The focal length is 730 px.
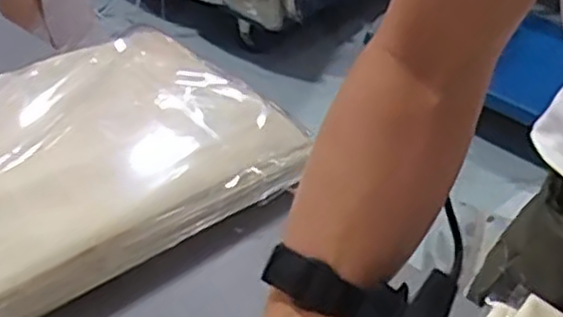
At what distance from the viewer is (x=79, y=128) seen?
66.0 cm

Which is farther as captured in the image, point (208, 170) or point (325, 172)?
point (208, 170)

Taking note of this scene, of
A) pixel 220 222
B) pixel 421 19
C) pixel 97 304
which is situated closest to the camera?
pixel 421 19

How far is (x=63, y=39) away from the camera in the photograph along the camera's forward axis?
145.4cm

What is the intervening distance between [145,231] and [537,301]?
0.311 metres

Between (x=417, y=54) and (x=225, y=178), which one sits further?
(x=225, y=178)

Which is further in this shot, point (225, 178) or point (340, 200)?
point (225, 178)

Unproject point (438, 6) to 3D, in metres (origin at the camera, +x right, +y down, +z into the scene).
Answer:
(0.080, -0.078, 0.375)

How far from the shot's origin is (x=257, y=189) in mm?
665

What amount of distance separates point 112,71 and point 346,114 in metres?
0.383

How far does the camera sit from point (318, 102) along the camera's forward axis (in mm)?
1937

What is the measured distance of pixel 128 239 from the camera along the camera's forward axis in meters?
0.581

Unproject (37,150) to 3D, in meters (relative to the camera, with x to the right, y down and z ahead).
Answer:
(-0.212, -0.007, 0.624)

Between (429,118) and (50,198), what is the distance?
329mm

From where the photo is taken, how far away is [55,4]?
1.365 meters

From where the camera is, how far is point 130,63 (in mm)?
736

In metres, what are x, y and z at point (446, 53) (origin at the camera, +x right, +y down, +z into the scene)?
(0.086, -0.055, 0.386)

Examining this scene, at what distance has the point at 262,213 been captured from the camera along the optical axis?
0.661 m

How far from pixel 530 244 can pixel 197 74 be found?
35.6 cm

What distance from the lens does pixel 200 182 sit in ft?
2.105

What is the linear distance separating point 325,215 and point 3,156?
328mm

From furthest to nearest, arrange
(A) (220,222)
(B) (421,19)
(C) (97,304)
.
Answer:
(A) (220,222), (C) (97,304), (B) (421,19)

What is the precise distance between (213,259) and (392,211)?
0.258 meters
